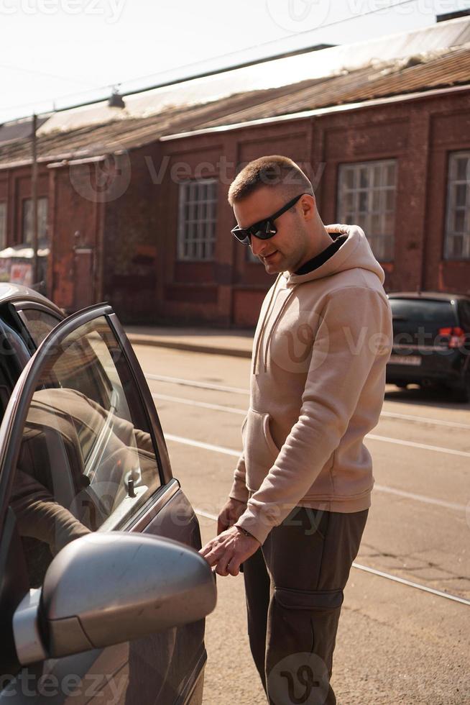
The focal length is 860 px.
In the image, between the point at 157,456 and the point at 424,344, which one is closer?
the point at 157,456

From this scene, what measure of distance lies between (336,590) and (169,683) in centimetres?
65

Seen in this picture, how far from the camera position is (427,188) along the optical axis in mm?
21438

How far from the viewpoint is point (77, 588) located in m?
1.45

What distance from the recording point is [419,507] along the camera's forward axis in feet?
20.9

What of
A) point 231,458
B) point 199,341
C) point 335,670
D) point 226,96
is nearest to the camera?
point 335,670

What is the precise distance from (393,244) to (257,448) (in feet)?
67.3

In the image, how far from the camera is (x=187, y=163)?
28.8m

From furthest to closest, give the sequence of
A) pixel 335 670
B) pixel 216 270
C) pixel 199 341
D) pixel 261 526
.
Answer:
1. pixel 216 270
2. pixel 199 341
3. pixel 335 670
4. pixel 261 526

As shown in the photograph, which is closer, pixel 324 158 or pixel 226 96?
pixel 324 158

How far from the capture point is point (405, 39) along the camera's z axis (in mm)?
27781

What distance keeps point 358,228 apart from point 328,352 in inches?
20.0

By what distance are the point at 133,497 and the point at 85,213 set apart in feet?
93.0

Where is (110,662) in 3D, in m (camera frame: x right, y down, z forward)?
(-0.25, 0.63, 1.74)

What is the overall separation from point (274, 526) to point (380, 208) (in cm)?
2141

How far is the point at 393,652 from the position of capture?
12.7 ft

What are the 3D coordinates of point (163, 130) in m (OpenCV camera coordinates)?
(-2.52, -7.82, 30.41)

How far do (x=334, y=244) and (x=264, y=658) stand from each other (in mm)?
1327

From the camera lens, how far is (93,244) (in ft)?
96.5

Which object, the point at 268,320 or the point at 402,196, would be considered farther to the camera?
the point at 402,196

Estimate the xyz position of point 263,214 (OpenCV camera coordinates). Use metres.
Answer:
(0.08, -0.40, 2.49)

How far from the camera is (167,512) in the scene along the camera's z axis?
2.47m

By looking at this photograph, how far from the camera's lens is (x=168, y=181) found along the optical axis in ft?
98.2
